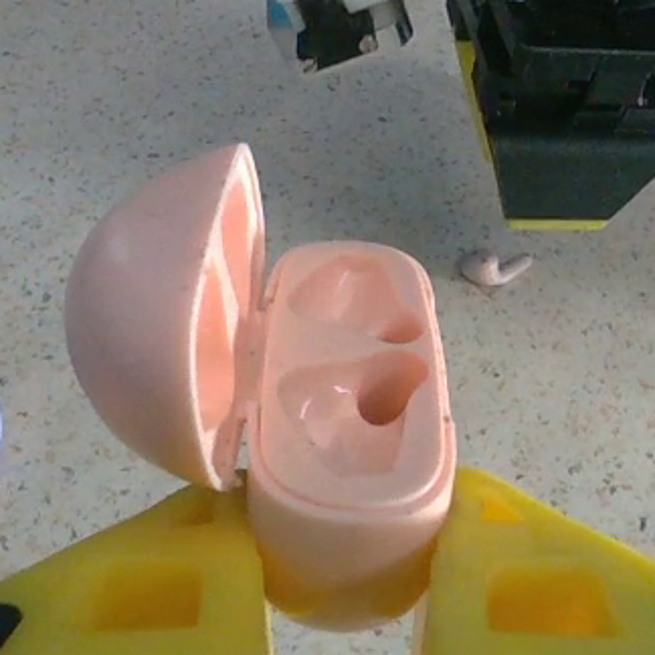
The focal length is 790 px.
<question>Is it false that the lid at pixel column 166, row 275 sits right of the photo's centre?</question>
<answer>yes</answer>
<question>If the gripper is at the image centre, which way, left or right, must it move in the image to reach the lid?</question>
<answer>left</answer>
